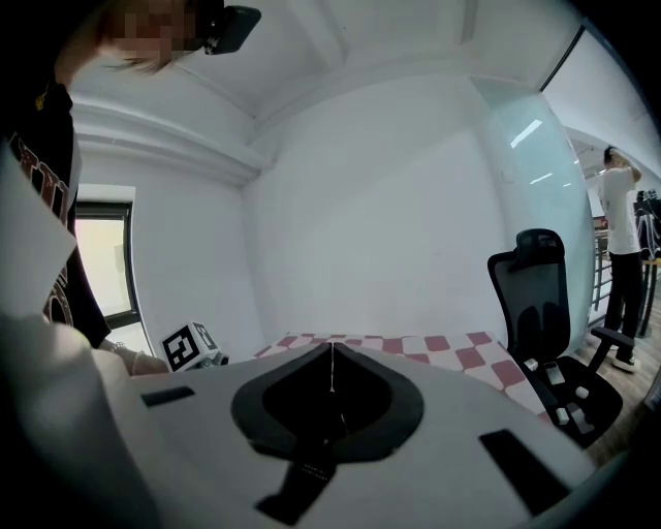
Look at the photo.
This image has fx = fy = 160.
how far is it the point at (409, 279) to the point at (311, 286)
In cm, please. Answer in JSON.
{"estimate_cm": 72.9}
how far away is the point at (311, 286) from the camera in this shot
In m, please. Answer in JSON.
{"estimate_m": 1.234}
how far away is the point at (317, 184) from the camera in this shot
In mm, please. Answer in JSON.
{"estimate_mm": 1127}
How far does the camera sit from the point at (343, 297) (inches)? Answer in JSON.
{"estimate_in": 44.4}
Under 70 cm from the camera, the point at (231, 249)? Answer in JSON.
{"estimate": false}
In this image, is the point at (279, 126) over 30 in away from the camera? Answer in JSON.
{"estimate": true}
